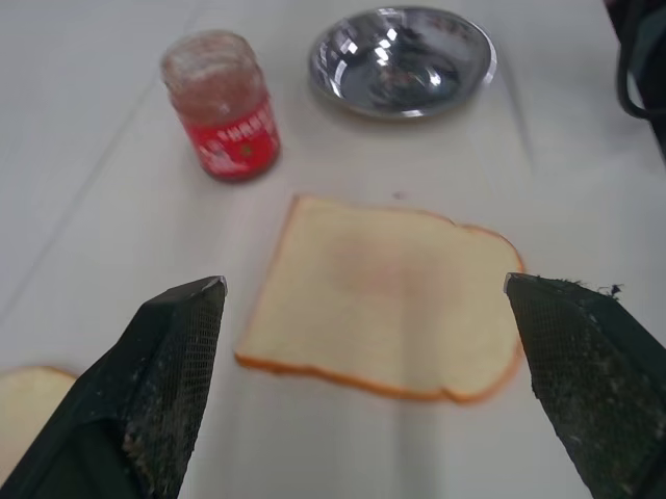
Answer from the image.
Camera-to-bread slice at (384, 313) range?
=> 0.211 metres
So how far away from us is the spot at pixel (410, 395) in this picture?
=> 0.192 metres
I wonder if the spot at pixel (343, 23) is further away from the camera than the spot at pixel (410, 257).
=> Yes
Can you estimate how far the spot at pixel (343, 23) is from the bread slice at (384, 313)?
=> 0.256 metres
